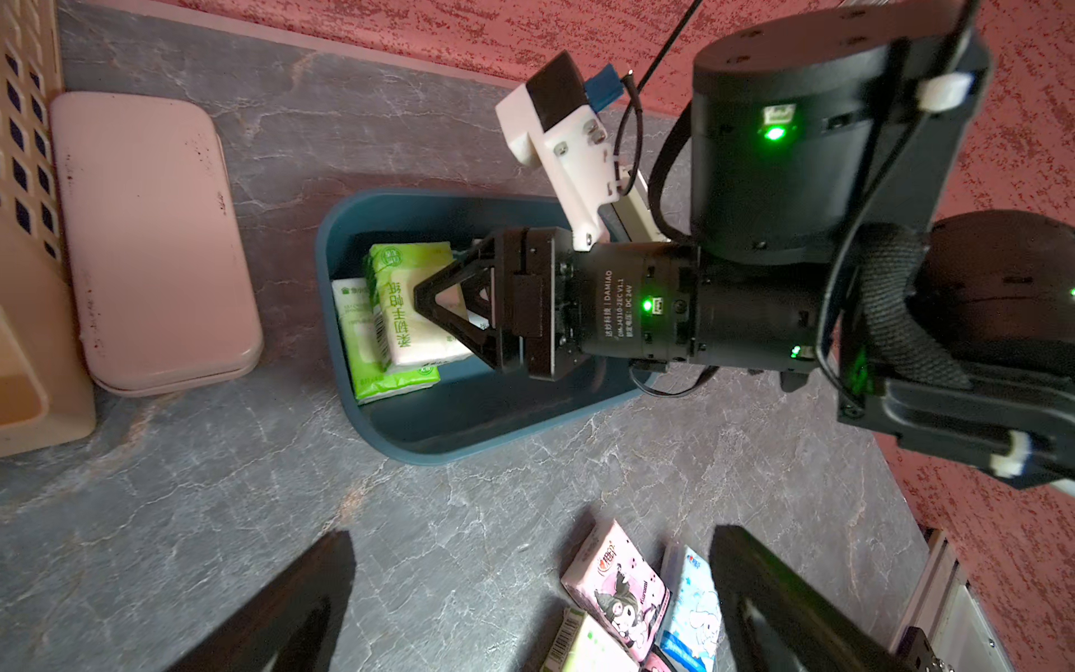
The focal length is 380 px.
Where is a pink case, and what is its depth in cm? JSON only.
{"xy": [169, 327], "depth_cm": 19.3}
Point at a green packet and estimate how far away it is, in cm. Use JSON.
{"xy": [375, 386], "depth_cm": 23.0}
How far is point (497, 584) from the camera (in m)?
0.254
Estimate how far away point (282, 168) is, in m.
0.278
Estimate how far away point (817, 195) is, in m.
0.113
